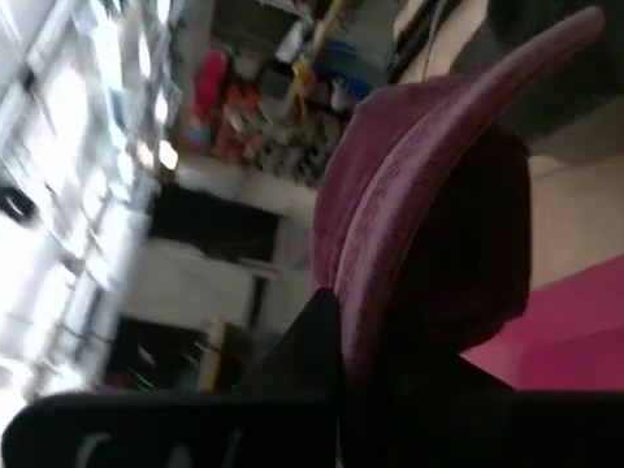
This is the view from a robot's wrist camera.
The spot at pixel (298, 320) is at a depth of 3.4 inches.
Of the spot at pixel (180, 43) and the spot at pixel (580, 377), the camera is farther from the spot at pixel (180, 43).
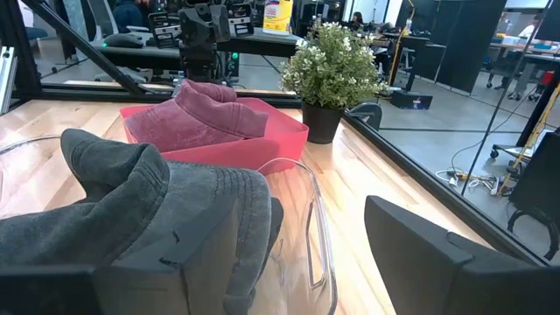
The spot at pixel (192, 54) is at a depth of 25.8 inches.
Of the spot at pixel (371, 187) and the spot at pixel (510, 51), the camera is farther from the spot at pixel (510, 51).
